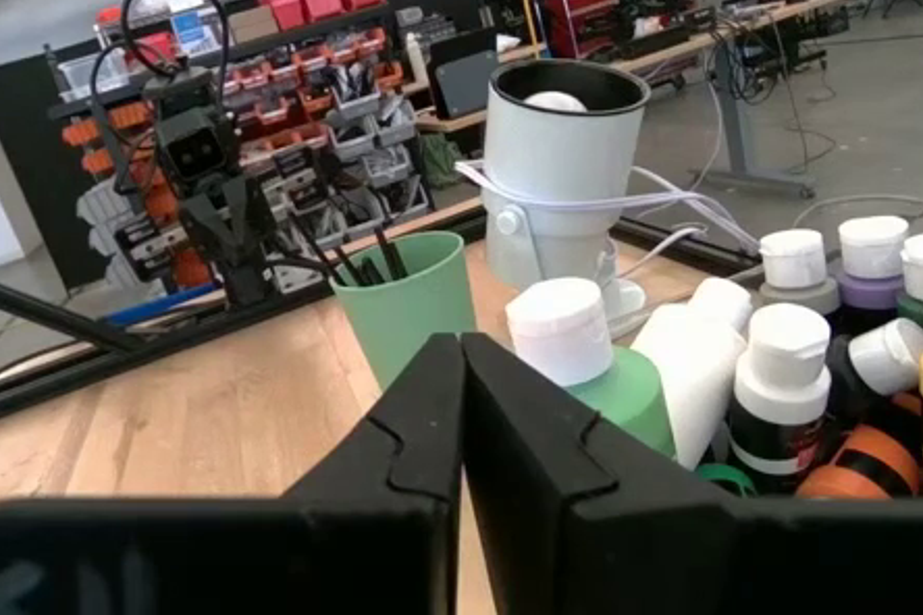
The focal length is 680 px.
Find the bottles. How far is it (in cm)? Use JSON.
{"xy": [886, 356], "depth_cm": 28.8}
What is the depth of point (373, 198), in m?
2.361
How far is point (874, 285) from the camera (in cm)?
30.4
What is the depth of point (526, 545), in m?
0.069
